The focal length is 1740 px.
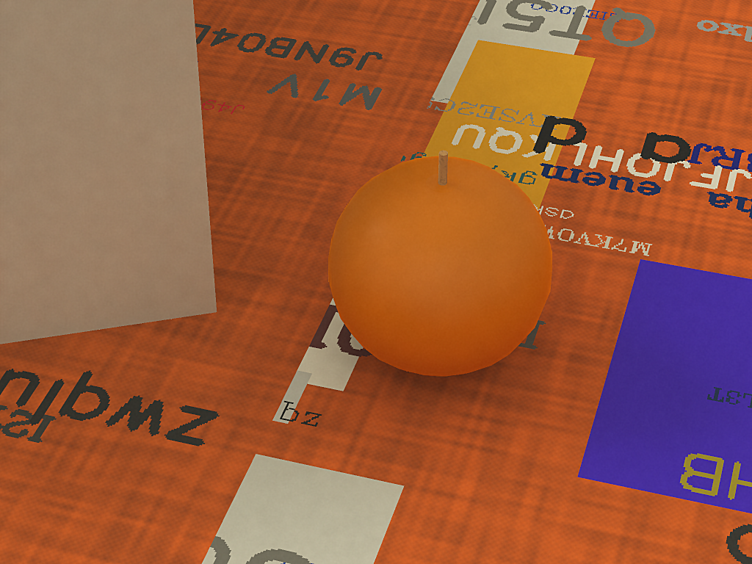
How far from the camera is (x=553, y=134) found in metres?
0.608

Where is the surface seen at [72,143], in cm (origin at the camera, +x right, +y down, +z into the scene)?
(-8.4, -3.8, 48.4)

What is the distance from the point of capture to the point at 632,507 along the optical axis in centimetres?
47.1

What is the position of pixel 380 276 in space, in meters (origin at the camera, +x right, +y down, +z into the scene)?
(0.001, -0.002, 0.476)

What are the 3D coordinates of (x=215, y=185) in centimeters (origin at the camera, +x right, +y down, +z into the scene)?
(-5.4, -3.2, 58.4)

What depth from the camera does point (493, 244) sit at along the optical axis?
47.5 cm

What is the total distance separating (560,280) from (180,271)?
0.119 meters

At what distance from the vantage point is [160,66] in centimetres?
47.5

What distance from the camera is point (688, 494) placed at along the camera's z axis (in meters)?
0.474

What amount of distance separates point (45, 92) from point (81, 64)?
0.042ft

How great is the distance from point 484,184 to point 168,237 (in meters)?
0.096

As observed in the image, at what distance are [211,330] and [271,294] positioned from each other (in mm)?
24

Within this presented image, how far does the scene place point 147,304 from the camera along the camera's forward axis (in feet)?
1.724

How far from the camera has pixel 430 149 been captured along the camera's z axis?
60.0cm

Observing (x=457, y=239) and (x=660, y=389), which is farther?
(x=660, y=389)

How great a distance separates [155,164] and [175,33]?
0.141 feet

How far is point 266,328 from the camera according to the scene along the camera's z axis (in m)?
0.528

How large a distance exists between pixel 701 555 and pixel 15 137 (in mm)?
217

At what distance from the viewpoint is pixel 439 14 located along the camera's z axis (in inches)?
26.38
